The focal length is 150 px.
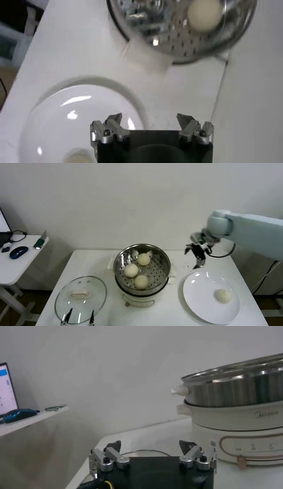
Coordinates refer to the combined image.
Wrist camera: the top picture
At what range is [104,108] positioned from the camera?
416mm

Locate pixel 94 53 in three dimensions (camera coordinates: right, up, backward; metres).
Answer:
(-0.142, 0.082, -0.420)

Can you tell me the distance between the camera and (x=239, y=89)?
1.430 feet

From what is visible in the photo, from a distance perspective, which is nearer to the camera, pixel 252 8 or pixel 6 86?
pixel 252 8

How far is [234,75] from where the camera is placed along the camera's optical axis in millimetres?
475

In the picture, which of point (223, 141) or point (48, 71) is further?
point (223, 141)

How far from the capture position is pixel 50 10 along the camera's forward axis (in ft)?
1.301

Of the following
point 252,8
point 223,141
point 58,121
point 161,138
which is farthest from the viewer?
point 223,141

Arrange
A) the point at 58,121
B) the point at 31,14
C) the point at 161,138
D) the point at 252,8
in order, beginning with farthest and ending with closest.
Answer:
the point at 31,14
the point at 58,121
the point at 252,8
the point at 161,138

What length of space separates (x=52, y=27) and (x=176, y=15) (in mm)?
334

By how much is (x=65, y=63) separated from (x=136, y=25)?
0.770ft

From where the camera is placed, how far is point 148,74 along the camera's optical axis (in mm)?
457

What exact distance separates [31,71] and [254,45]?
64.7 cm

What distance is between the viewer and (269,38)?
0.400 meters

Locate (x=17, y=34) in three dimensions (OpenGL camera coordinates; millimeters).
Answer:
(-697, 262, -796)

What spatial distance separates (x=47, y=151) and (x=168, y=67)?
42.2 cm

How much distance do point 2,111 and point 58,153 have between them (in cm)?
17.5

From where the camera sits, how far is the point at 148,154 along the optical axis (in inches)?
4.87

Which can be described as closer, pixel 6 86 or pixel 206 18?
pixel 206 18

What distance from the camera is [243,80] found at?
17.09 inches

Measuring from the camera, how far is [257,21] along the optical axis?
465 millimetres

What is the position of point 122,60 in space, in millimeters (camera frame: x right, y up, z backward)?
(-62, 65, -439)

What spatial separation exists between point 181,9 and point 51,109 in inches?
16.03
